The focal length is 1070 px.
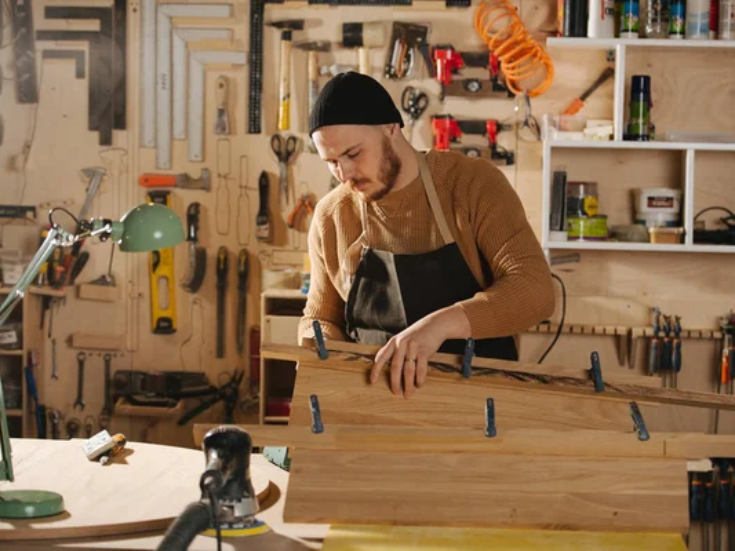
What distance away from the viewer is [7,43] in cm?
516

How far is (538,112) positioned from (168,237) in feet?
9.67

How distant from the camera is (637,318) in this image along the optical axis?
4.70m

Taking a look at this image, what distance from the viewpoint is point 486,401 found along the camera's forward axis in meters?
2.15

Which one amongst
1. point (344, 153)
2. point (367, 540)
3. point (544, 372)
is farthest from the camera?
point (344, 153)

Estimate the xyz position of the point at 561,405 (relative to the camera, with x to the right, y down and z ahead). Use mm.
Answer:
(405, 271, 2213)

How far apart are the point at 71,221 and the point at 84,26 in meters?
0.96

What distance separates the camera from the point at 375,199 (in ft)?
9.32

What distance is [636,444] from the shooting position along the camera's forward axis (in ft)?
6.46

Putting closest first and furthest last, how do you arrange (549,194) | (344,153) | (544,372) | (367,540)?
(367,540) → (544,372) → (344,153) → (549,194)

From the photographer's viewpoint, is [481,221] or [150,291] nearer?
[481,221]

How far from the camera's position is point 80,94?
5.16 metres

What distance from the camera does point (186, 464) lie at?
98.3 inches

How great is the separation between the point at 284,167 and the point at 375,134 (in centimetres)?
240

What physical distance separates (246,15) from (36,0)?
3.38 ft

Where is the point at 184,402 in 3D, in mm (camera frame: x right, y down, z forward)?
(-877, 610, 5106)

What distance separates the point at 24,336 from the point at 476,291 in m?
2.86

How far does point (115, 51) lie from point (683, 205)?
8.95ft

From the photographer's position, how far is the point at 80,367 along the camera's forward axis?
5254 millimetres

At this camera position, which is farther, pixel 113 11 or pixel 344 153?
pixel 113 11

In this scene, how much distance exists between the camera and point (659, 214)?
4526mm

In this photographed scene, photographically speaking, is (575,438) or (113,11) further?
(113,11)

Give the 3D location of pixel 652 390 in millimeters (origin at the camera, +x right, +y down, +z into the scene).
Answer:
(586, 236, 2180)
